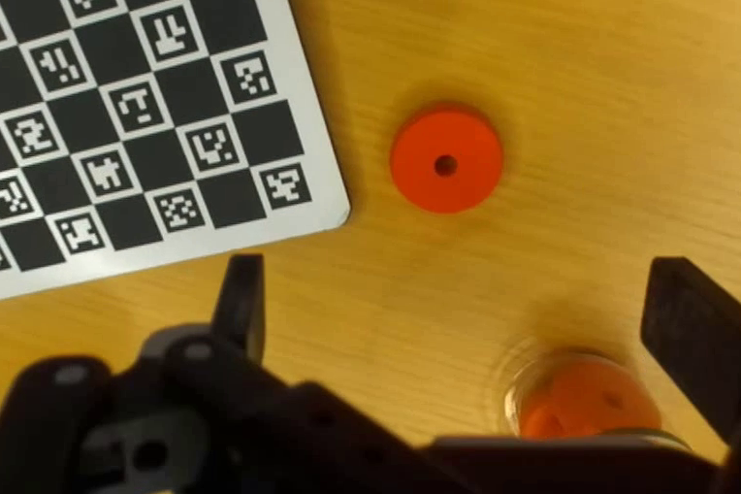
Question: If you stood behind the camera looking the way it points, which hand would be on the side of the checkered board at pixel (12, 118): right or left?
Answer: left

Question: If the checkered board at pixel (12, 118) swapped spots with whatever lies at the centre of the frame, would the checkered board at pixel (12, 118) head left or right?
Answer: right

